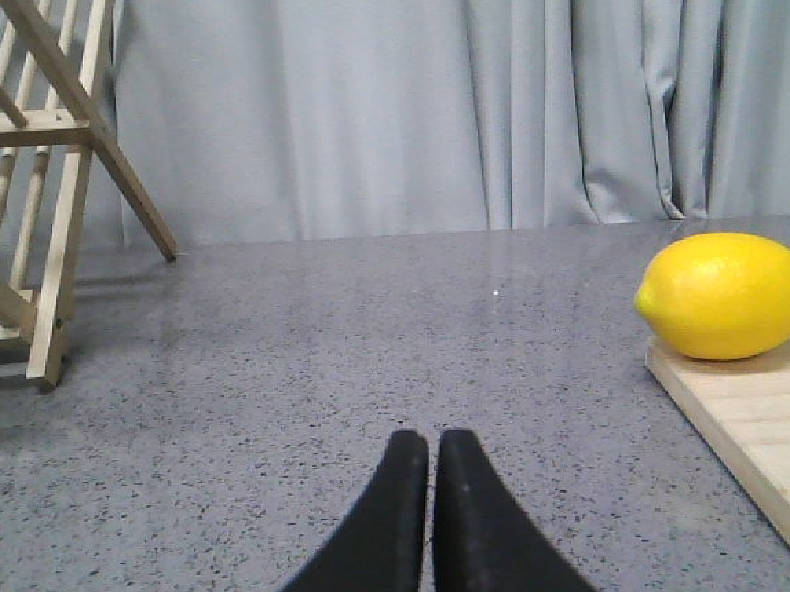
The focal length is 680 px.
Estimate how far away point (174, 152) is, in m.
0.659
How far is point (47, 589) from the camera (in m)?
0.243
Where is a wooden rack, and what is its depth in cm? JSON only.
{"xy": [48, 163], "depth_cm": 47.1}
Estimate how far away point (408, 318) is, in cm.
47.9
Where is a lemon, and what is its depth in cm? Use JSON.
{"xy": [726, 293], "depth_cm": 31.7}
